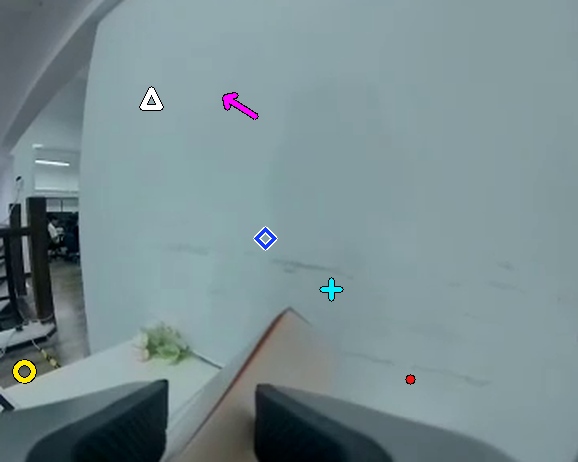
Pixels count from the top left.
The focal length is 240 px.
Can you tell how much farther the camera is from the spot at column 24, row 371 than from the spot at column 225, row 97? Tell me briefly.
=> Roughly 312 mm farther from the camera.
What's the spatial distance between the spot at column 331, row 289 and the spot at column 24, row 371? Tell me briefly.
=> I'd say 2109 mm.
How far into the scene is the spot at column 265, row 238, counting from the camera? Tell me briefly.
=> Its depth is about 513 mm.
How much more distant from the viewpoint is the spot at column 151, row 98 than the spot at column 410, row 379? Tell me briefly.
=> The spot at column 151, row 98 sits 228 mm further back.
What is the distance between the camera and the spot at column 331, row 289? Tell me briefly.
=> Close to 467 mm.
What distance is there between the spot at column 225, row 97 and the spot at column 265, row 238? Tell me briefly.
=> roughly 355 mm
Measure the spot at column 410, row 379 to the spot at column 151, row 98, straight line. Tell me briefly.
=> They're about 973 mm apart.
